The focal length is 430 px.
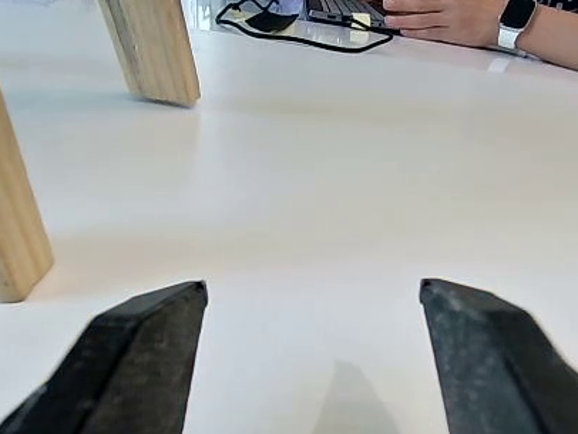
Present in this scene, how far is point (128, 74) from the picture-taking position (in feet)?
1.01

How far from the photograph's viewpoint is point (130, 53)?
29.8 centimetres

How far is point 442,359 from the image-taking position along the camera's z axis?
0.279 feet

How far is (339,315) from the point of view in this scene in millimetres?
154

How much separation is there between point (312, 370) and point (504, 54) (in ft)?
2.38

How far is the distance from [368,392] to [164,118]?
23.2 cm

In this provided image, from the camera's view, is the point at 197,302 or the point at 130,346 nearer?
the point at 130,346

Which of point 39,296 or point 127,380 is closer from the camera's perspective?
point 127,380

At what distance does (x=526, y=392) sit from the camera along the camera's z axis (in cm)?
5.5

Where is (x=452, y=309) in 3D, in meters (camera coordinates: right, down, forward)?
(0.032, 0.018, 0.080)

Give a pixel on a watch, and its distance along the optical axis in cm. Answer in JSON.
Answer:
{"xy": [514, 22], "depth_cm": 62.1}

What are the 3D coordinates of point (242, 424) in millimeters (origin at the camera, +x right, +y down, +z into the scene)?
(-13, 57, 114)

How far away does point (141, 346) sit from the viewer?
0.07 m

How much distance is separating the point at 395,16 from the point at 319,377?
27.02 inches

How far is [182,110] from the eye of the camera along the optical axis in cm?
31.3

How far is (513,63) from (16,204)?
69.1 cm

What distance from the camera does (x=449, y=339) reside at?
82mm

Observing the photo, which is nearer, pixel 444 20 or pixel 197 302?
pixel 197 302
